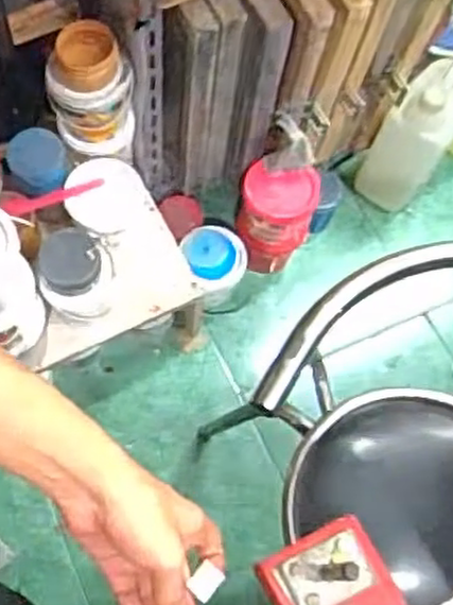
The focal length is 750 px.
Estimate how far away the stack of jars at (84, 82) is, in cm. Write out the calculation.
Edge pixels: (86, 19), (91, 158)
Actual size ≈ 22.1 cm
Size in the image = √((91 − 86)² + (158 − 19)²) = 139 px
Depth = focal length × actual size ÷ size in the image = 750 × 22.1 ÷ 139 = 119.2 cm
